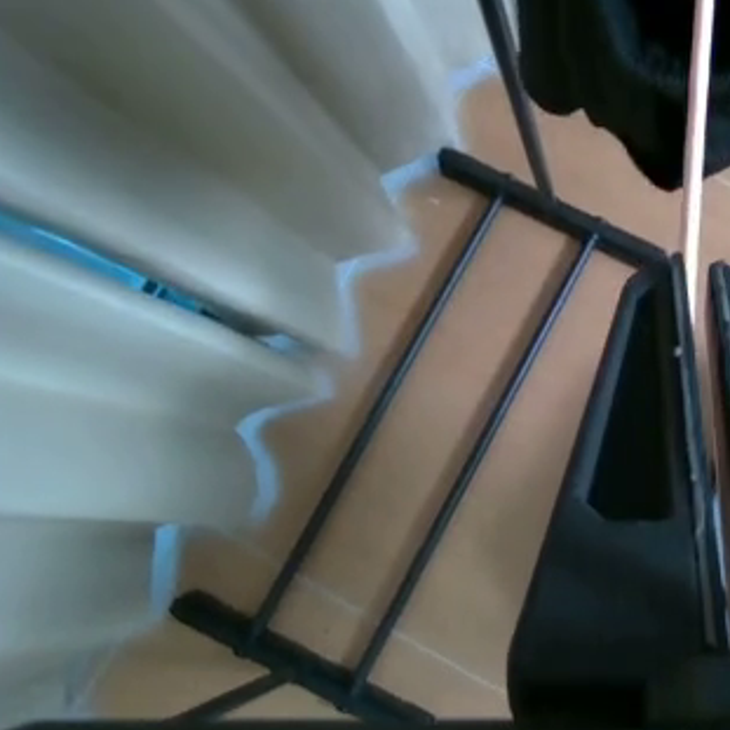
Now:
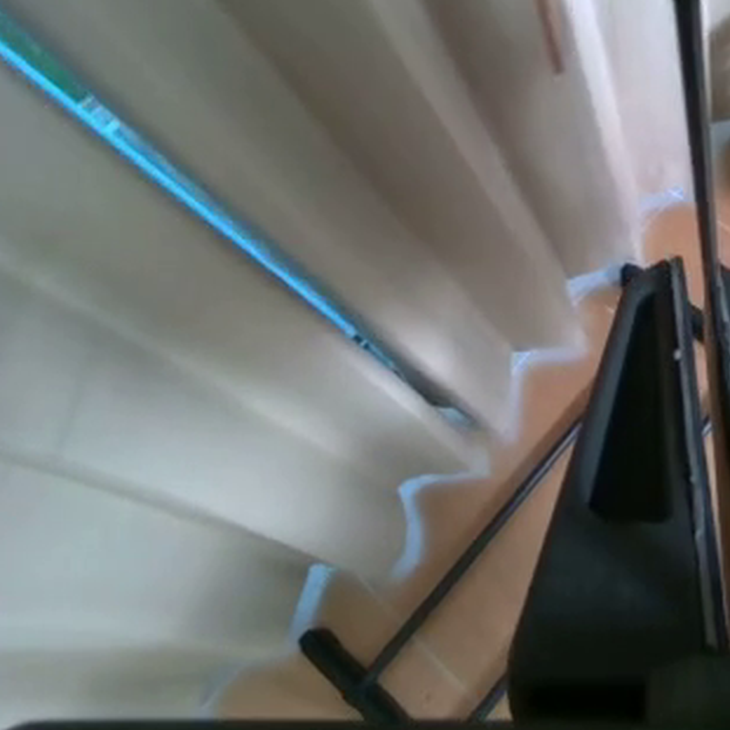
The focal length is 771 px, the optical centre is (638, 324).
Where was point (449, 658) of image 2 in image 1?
[340, 587]
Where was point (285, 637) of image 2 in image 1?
[148, 606]
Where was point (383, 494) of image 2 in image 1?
[221, 438]
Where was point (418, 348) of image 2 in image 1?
[223, 283]
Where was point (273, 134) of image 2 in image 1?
out of view
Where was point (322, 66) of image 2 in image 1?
out of view
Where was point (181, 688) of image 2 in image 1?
[45, 690]
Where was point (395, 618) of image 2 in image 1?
[271, 561]
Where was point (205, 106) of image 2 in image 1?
out of view
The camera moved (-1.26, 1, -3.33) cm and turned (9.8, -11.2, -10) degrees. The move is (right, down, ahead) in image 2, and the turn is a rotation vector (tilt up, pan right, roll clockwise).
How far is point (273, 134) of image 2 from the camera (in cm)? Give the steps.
In image 1: out of view, so can't triangulate
Estimated depth ≈ 64.6 cm
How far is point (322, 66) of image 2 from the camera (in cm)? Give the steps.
In image 1: out of view, so can't triangulate
Estimated depth ≈ 66.1 cm
